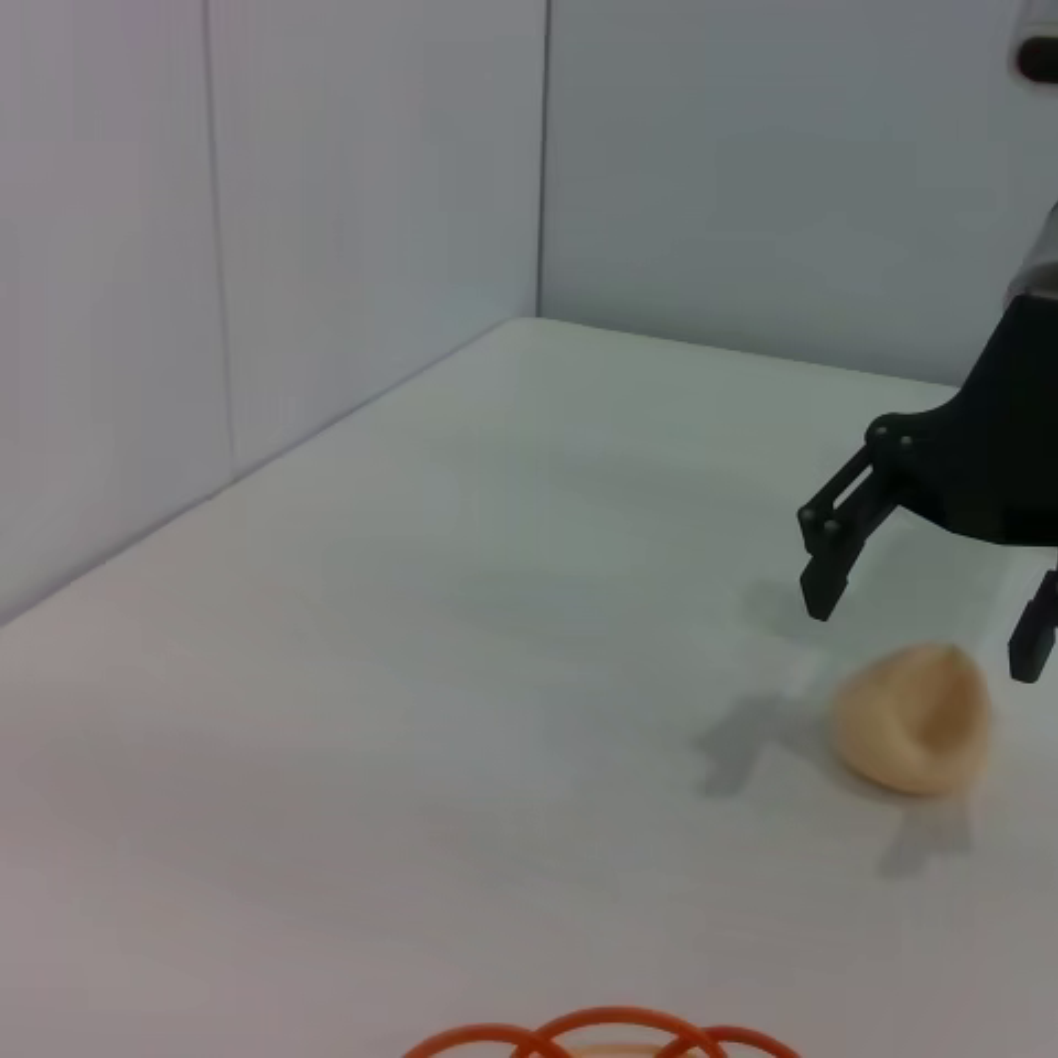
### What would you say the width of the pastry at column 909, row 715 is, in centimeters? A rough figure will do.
6 centimeters

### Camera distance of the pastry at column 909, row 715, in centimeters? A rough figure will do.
48 centimeters

